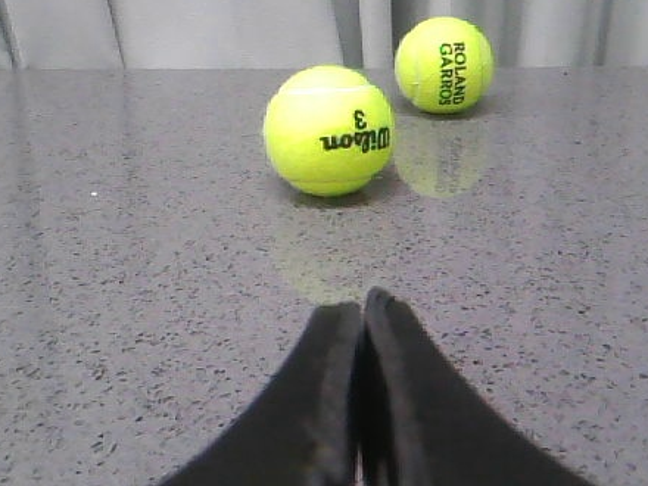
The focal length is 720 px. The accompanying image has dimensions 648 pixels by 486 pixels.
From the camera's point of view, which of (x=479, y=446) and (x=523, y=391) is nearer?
(x=479, y=446)

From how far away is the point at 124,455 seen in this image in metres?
0.225

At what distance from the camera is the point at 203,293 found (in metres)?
0.304

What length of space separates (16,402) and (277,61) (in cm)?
44.6

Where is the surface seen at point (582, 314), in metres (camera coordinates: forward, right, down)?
(0.279, 0.100, 0.028)

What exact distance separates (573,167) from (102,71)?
0.430m

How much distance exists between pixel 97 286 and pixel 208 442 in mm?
112

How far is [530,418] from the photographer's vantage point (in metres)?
0.230

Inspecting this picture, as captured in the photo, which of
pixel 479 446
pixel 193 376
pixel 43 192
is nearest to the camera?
pixel 479 446

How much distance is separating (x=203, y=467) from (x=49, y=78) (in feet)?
2.025

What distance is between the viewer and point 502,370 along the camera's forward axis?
25.1 cm

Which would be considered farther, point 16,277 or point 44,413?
point 16,277

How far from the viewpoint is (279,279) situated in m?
0.311

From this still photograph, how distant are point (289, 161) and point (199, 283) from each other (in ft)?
0.267

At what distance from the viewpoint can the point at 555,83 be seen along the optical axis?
571 millimetres

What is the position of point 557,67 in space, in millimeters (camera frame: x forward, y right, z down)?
(614, 204, -154)

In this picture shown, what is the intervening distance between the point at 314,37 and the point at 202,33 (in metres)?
0.098

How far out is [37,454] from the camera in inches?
8.96

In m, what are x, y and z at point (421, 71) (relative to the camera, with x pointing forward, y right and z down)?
(0.474, 0.066, -0.115)

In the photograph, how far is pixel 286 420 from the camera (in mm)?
83

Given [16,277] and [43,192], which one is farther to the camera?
[43,192]

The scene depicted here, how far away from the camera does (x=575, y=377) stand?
246 mm

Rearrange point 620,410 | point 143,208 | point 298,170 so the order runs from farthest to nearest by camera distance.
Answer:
point 143,208
point 298,170
point 620,410
